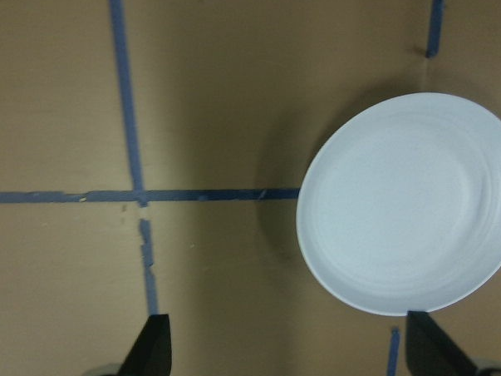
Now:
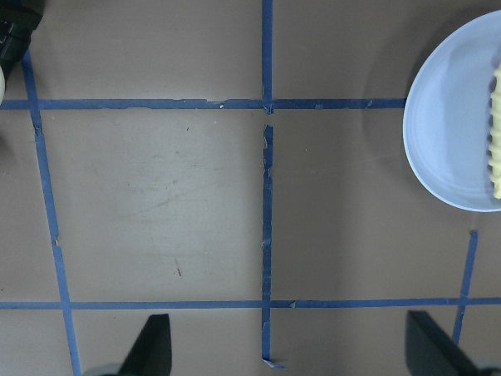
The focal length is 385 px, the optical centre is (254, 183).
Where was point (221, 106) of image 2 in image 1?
[82, 199]
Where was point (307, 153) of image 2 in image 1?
[193, 250]
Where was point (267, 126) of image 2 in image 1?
[143, 221]
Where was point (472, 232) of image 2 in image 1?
[393, 331]
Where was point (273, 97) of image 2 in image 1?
[147, 188]
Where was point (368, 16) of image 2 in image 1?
[253, 96]
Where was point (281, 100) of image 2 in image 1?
[156, 191]
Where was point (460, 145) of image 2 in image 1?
[370, 237]
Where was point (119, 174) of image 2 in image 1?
out of view
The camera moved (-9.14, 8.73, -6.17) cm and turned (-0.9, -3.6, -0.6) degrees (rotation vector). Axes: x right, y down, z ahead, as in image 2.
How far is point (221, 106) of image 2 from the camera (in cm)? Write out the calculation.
In image 1: (82, 199)
Lens distortion: small
Corrected for the turn = (82, 199) rotated by (0.9, 3.6, 0.6) degrees = (110, 191)
Shift in x = 110 - 221 = -111 px
Pixels from centre = 110 - 254 = -144 px
Depth = (focal length * move right - pixels from centre * move ahead) / shift = (385 * (-9.14) - (-144) * (-6.17)) / (-111) = (-3518.9 - 888.48) / (-111) = -4407.38 / (-111) = 39.7 cm
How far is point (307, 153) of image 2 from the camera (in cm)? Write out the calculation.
In image 1: (193, 250)
Lens distortion: small
Corrected for the turn = (193, 250) rotated by (0.9, 3.6, 0.6) degrees = (217, 243)
Shift in x = 217 - 307 = -90 px
Pixels from centre = 217 - 254 = -37 px
Depth = (focal length * move right - pixels from centre * move ahead) / shift = (385 * (-9.14) - (-37) * (-6.17)) / (-90) = (-3518.9 - 228.29) / (-90) = -3747.19 / (-90) = 41.6 cm
